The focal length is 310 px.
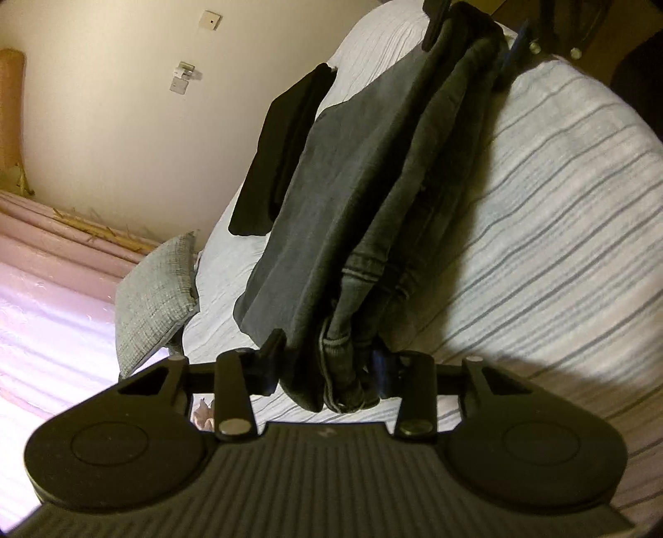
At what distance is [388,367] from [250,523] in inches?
2.94

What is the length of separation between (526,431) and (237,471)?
6.3cm

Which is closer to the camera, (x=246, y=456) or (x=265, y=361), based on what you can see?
(x=246, y=456)

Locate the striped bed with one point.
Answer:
(560, 215)

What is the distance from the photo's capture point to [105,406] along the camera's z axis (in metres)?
0.06

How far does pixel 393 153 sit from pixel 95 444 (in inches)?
6.68

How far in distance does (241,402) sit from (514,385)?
7.7cm

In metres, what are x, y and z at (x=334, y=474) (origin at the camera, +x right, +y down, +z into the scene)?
(0.001, 0.037, 0.049)

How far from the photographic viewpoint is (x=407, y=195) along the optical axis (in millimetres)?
133

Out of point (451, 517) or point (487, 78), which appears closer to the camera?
point (451, 517)

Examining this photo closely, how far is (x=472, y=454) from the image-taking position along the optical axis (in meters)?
0.05

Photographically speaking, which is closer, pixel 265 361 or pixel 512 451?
pixel 512 451

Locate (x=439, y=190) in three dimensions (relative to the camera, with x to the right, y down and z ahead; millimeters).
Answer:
(57, -46, 149)

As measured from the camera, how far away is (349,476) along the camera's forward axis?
4.8 cm

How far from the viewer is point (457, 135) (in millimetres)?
147

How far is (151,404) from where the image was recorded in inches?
2.49

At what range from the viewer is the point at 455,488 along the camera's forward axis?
0.144ft

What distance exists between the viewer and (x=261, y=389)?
10.3 cm
